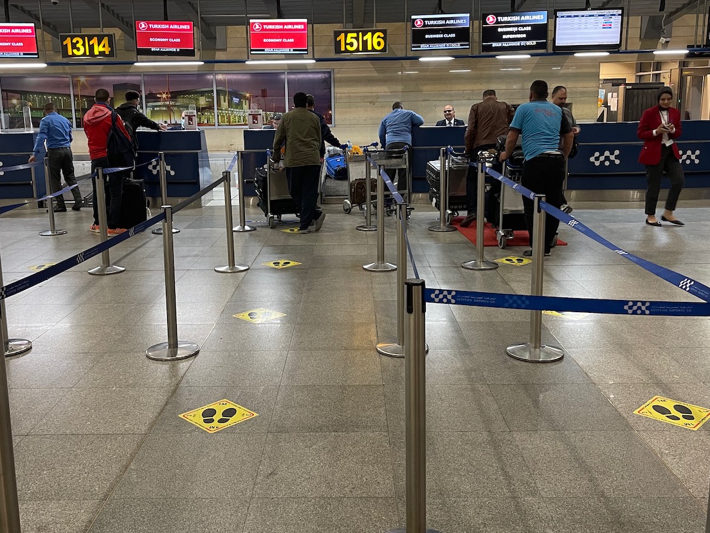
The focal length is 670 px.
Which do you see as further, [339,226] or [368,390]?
[339,226]

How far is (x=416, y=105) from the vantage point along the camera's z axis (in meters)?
17.0

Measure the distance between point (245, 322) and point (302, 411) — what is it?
1.74m

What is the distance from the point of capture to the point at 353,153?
1224 cm

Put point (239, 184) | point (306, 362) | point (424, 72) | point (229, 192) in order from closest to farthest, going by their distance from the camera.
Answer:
point (306, 362) < point (229, 192) < point (239, 184) < point (424, 72)

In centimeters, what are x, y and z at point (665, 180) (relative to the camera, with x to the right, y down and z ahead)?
(553, -154, 1208)

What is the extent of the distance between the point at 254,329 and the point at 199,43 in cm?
1399

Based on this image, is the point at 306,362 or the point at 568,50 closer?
the point at 306,362

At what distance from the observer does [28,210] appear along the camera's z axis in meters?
11.6

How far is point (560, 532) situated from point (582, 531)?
0.27 ft

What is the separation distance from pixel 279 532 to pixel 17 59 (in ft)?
45.0

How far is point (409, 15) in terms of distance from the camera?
1644 cm

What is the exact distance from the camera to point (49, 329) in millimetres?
5138

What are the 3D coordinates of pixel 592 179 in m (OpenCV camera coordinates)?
(4.19, -1.53, 11.92)

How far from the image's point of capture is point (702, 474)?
3.00 m

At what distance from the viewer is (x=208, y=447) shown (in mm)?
3265

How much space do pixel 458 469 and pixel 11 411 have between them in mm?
2433

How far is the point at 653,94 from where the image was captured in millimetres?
16788

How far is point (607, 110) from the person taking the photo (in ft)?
57.5

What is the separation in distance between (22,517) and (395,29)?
53.1 feet

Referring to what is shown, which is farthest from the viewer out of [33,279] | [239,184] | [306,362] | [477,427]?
[239,184]

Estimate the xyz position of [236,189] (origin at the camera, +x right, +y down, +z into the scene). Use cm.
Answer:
(-250, -163, 1410)
